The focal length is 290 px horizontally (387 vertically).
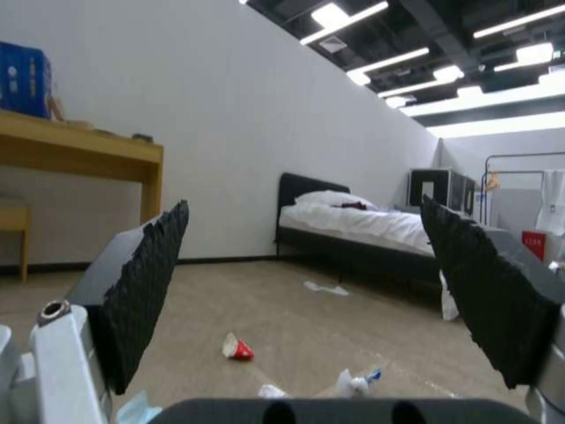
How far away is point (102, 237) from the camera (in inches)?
89.82

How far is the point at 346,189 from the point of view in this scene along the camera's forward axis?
4.382m

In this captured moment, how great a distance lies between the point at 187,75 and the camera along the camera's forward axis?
2.700 m

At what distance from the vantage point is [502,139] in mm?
5696

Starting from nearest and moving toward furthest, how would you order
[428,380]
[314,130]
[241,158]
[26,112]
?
[428,380], [26,112], [241,158], [314,130]

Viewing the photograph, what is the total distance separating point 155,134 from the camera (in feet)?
8.307

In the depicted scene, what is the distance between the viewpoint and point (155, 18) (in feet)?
8.118

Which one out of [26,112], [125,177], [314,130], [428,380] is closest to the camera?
[428,380]

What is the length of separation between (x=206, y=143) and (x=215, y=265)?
0.929 m

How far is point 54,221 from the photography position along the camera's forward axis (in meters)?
2.087

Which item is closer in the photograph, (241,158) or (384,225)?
(384,225)

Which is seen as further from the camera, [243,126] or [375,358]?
[243,126]

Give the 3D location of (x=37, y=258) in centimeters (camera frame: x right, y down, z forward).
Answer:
(-176.7, 25.8, 202.5)

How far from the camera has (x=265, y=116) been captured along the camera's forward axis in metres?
3.335

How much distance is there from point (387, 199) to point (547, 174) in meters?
2.181

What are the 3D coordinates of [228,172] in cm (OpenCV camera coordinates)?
(-59.0, -30.7, 303.7)

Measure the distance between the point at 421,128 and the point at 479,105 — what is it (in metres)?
2.604

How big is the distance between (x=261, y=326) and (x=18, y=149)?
1.781 metres

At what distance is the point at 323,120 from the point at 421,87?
17.432 ft

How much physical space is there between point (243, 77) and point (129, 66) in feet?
3.807

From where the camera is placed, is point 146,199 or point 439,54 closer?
point 146,199

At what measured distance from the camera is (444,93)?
7.869 meters

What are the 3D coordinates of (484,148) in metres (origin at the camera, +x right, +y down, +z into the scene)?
(4.180, -0.978, 5.929)
